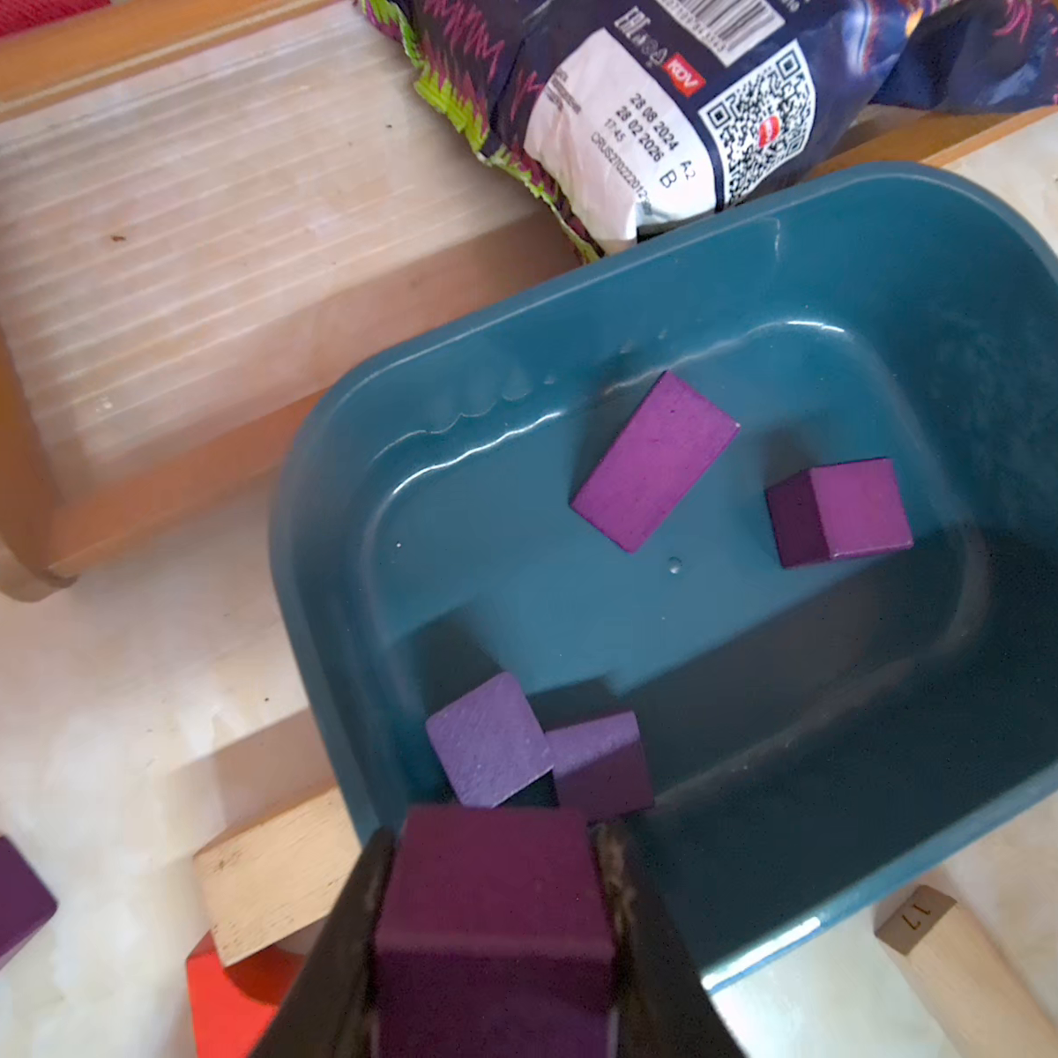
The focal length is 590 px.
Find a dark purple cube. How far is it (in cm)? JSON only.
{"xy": [835, 509], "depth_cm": 19.5}
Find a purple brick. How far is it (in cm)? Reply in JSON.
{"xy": [676, 435], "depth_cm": 19.2}
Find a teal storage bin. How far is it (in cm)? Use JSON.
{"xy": [870, 703], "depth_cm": 21.1}
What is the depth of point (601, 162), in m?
0.176
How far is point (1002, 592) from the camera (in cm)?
20.9
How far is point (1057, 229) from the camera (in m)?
0.260
